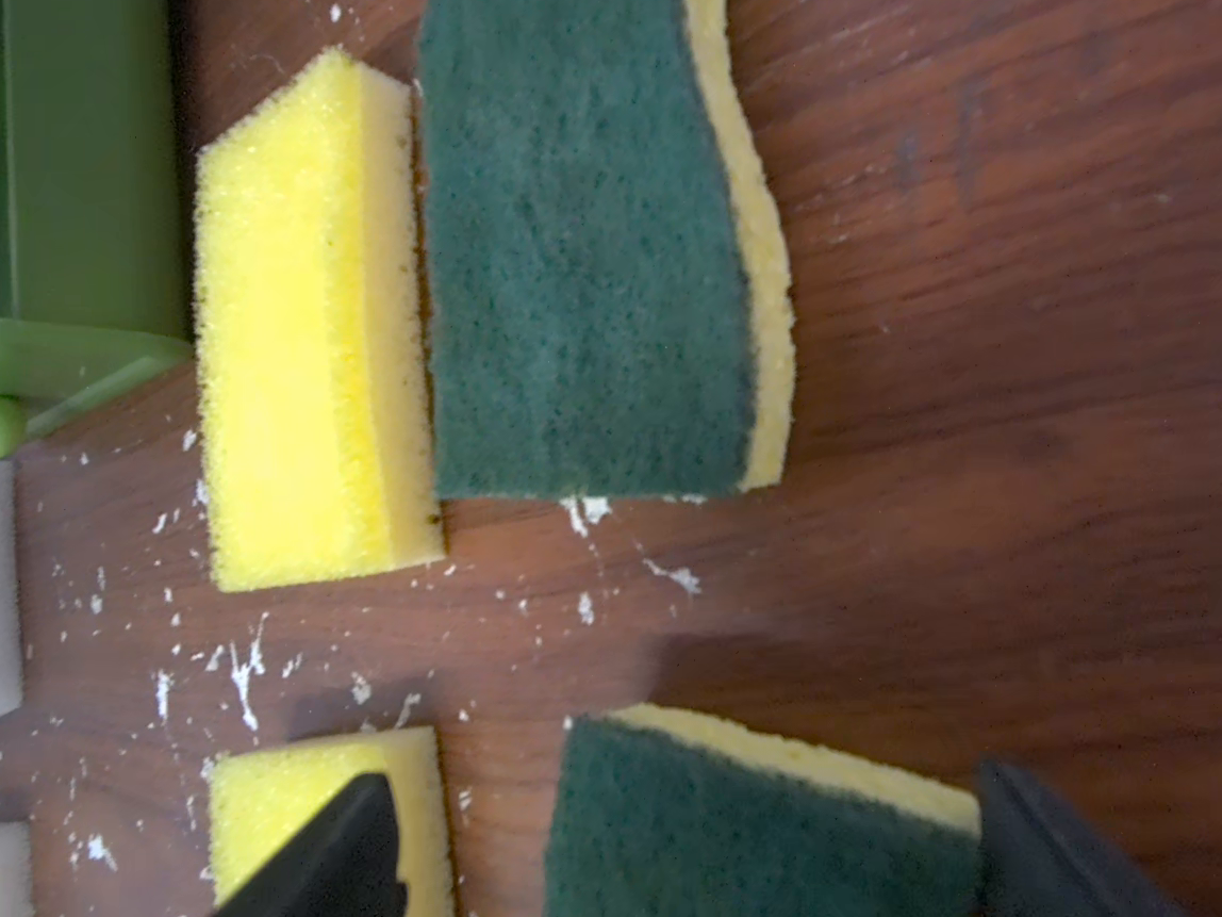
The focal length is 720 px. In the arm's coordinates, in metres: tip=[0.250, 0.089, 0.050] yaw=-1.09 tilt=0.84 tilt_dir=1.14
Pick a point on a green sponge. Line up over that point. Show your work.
Green sponge: pixel (760, 893)
Going straight down, the gripper lands at: (706, 787)
Offset right in the image ≈ 0.008 m
Offset up in the image ≈ -0.011 m
Image right, in the arm's axes = (cos(yaw), sin(yaw)) = (cos(-1.09), sin(-1.09)) = (0.462, -0.887)
Image up, in the arm's axes = (-sin(yaw), cos(yaw)) = (0.887, 0.462)
Move = offset right × image right + offset up × image up = 0.008 × (0.462, -0.887) + (-0.011) × (0.887, 0.462) = (-0.006, -0.012) m
Goal = tip + move = (0.250, 0.089) + (-0.006, -0.012) = (0.244, 0.077) m
Distance to move = √((-0.006)² + (-0.012)²) = 0.013 m
Already lined up (within 0.02 m)? 0.013 < 0.02, so yes
